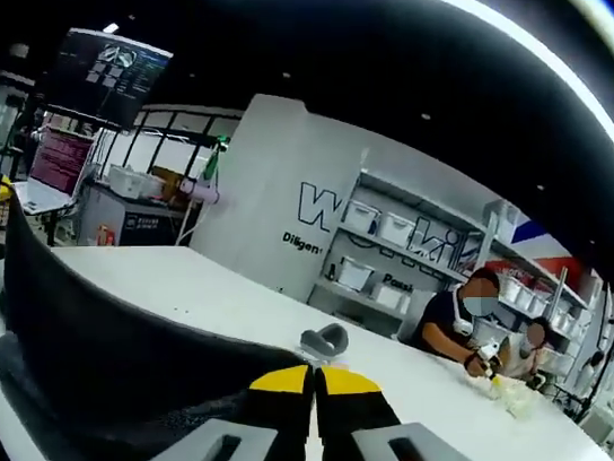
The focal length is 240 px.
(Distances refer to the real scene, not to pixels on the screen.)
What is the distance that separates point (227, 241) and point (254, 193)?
0.537 m

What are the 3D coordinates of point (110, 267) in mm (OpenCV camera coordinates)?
(-464, 71, 413)

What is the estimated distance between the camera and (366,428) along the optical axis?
0.173 feet

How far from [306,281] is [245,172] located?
1.222m

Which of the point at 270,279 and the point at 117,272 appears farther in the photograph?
the point at 270,279

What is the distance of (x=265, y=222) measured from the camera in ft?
7.195

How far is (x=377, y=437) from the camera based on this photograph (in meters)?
0.046

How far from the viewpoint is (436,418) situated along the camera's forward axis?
305 millimetres

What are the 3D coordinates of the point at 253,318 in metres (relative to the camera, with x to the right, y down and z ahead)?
(-0.120, 0.191, 0.491)

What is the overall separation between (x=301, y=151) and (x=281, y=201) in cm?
51.4

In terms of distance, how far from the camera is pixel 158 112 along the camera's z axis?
307.1cm

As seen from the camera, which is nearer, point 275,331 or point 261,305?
point 275,331

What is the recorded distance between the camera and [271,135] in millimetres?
2267

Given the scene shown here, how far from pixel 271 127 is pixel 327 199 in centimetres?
98.8

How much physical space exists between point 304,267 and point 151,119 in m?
3.601

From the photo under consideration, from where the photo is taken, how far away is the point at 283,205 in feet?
7.107

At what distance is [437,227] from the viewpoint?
1.582m

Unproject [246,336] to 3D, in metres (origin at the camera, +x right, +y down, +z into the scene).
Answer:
(-0.119, 0.202, 0.420)

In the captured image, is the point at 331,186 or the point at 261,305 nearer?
the point at 261,305

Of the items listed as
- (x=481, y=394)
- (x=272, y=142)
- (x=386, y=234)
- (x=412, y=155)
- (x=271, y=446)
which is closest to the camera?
(x=271, y=446)

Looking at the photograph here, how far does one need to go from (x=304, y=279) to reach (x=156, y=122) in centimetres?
348.7

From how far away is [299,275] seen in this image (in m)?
2.081

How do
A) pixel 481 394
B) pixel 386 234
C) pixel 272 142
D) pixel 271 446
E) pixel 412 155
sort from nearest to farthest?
pixel 271 446 → pixel 481 394 → pixel 386 234 → pixel 412 155 → pixel 272 142
